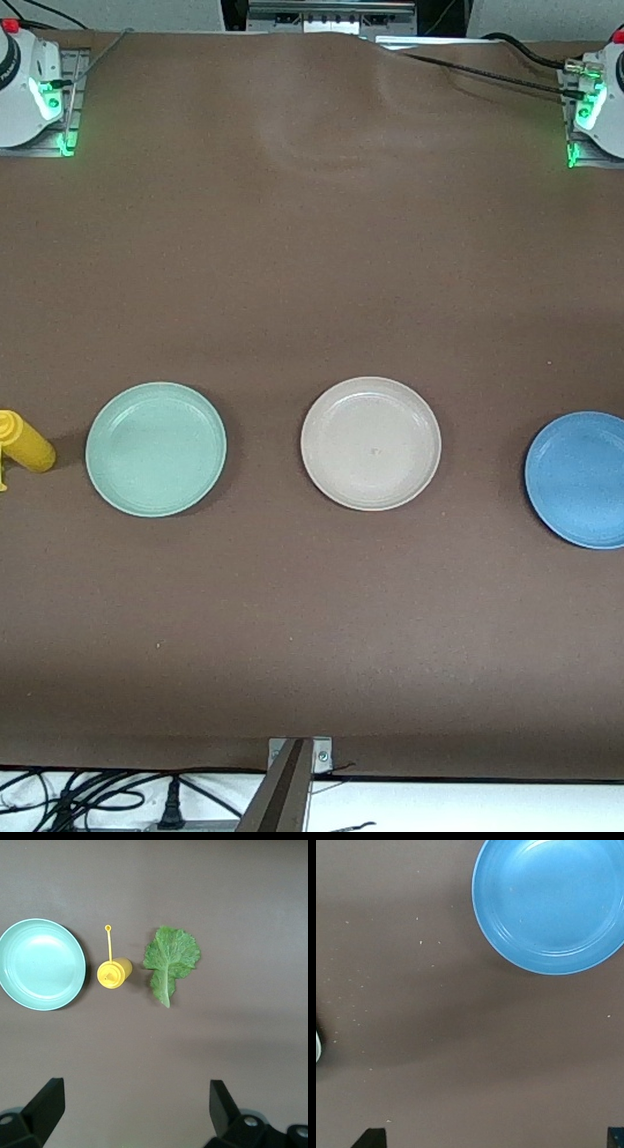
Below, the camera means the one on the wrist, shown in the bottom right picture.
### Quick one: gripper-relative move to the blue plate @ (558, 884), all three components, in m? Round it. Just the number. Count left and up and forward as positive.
[-0.05, +0.17, +0.29]

